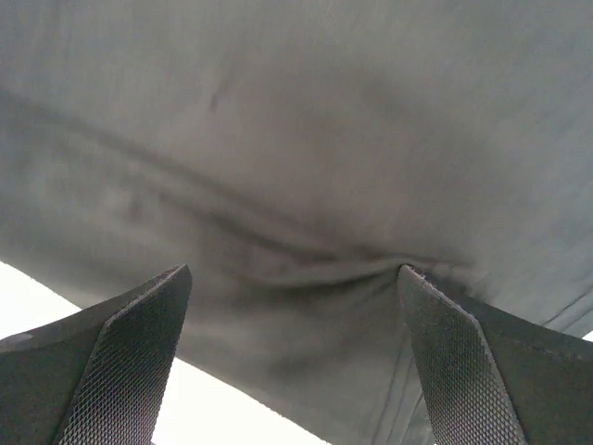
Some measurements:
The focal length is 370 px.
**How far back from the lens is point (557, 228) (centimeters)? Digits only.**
14.4

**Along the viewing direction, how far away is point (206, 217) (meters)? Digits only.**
0.175

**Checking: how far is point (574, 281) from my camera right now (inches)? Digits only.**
5.9

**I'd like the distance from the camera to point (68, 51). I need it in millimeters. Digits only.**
160

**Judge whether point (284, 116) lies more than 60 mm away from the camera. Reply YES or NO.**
YES

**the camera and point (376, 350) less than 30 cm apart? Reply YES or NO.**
YES

